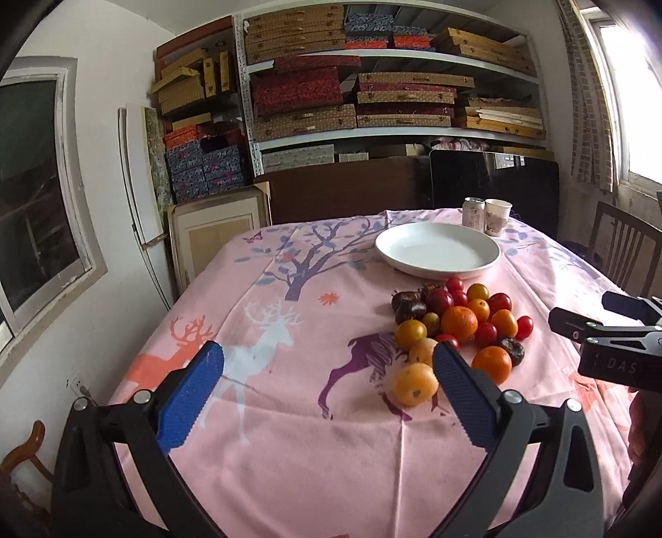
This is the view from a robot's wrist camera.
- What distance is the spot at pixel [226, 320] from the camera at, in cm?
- 37.0 cm
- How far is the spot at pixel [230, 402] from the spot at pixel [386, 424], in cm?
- 16.3 cm
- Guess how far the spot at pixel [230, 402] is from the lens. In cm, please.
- 23.6 cm
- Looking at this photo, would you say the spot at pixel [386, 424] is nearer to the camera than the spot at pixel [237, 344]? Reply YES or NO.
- YES
